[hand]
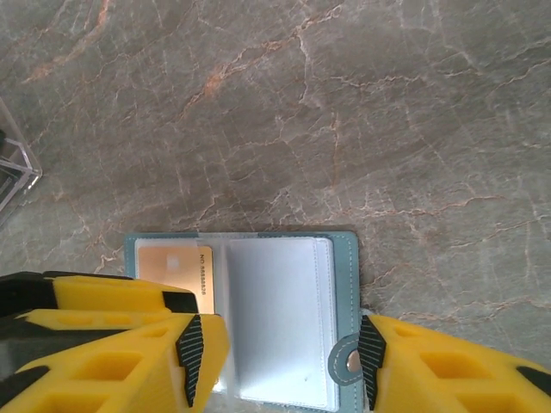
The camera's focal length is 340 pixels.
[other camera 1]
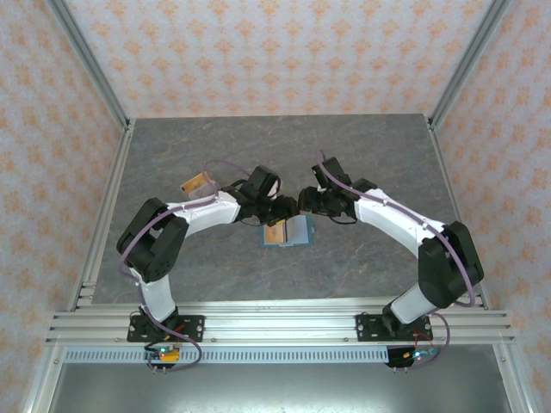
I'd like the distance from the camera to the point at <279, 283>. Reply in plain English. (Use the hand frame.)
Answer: The point at <279, 283> has a depth from the camera of 8 inches.
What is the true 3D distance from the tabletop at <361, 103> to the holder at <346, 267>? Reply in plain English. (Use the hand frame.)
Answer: The distance of the tabletop at <361, 103> from the holder at <346, 267> is about 4 inches.
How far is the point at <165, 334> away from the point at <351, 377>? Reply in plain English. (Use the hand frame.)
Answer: From the point at <165, 334> to the point at <351, 377> it is 5 inches.
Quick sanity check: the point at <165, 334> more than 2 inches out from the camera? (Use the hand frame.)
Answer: Yes
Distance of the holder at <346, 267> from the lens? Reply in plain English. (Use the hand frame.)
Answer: The holder at <346, 267> lies at roughly 7 inches from the camera.
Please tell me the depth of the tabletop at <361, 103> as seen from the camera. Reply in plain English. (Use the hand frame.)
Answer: The camera sees the tabletop at <361, 103> at a depth of 7 inches.
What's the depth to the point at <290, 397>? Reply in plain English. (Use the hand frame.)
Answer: The distance from the camera to the point at <290, 397> comes out to 8 inches.
